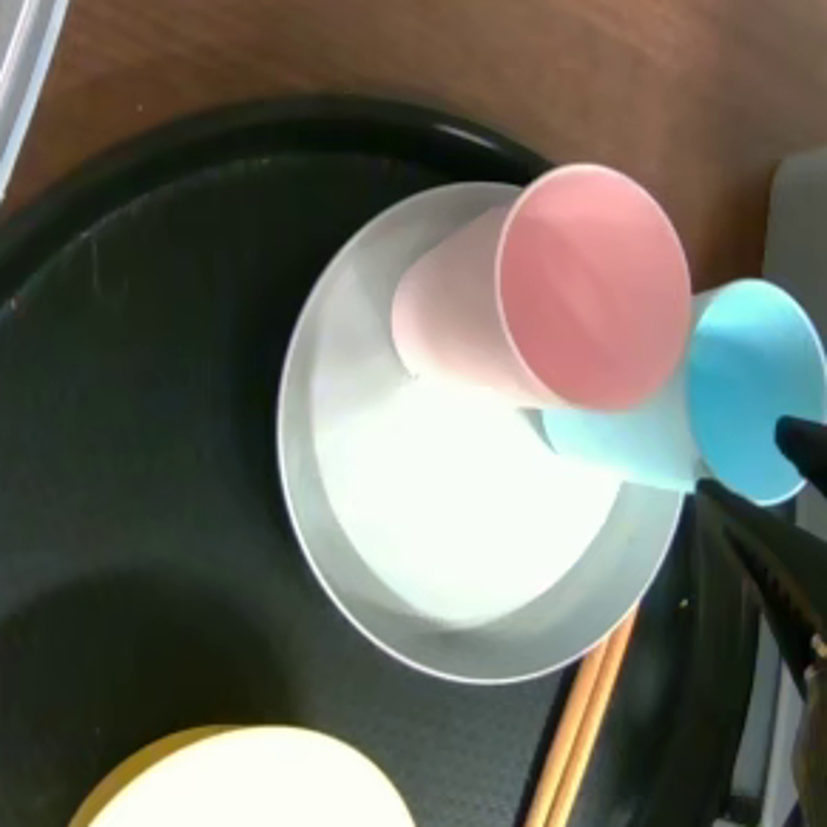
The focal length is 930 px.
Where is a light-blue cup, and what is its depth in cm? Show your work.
Pixel: (748, 379)
Edges: (635, 480), (817, 339)
Size in pixels = sqrt((817 - 635)**2 + (480 - 339)**2) = 230 px
Real size ~ 8.2 cm
Depth = focal length * real size / size in pixels = 930 * 8.2 / 230 = 33.2 cm
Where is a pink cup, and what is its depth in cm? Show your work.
Pixel: (541, 308)
Edges: (535, 406), (550, 170)
Size in pixels = sqrt((550 - 535)**2 + (406 - 170)**2) = 236 px
Real size ~ 7.1 cm
Depth = focal length * real size / size in pixels = 930 * 7.1 / 236 = 28.0 cm
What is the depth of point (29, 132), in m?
0.296
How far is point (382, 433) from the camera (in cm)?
34.4
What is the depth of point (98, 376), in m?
0.300
